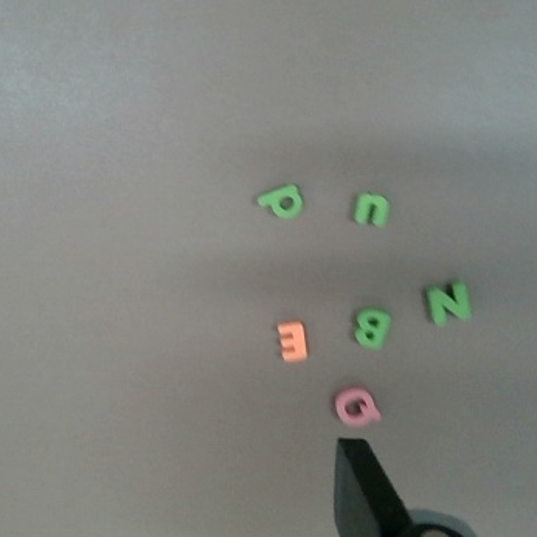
Is 19 centimeters more than the distance from the fingertips to the small green letter at x=449, y=298?
No
